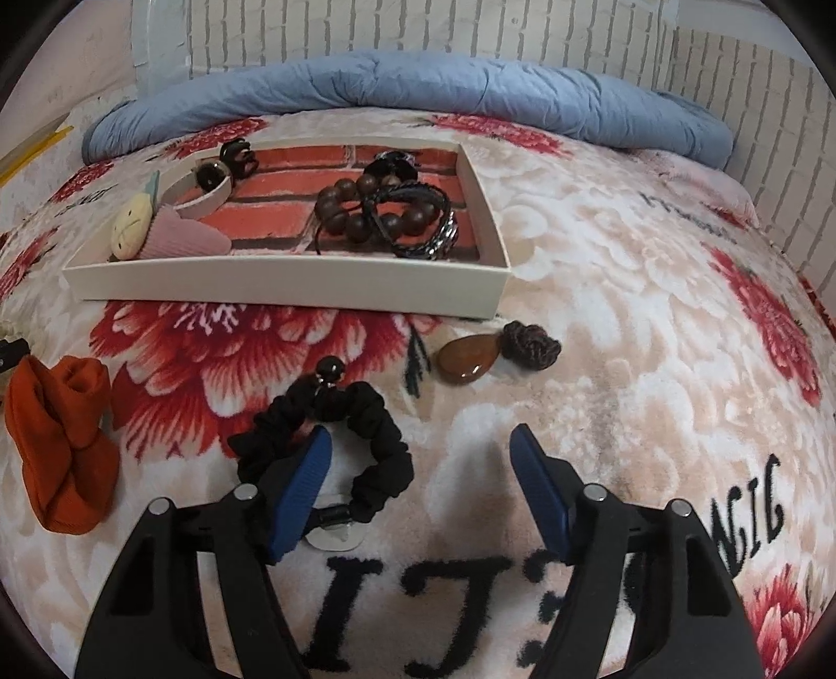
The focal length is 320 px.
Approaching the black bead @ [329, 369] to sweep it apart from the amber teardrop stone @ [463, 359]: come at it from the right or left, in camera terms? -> Right.
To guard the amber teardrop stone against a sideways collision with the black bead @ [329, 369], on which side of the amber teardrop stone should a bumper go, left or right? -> Left.
